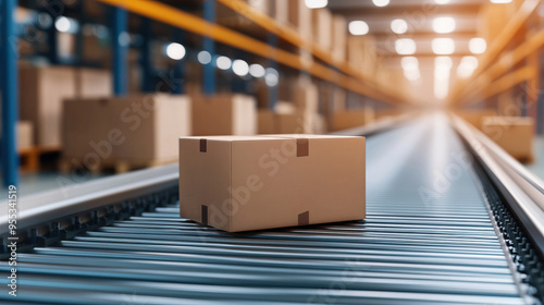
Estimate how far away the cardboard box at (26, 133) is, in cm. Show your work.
Edge pixels: (25, 120), (25, 149)
Real size ~ 26.8 cm
Size in the image = 149 - 120 = 29 px
Focal length ~ 570 px
Distance = focal length * real size / size in the image = 570 * 26.8 / 29 = 526.8 cm
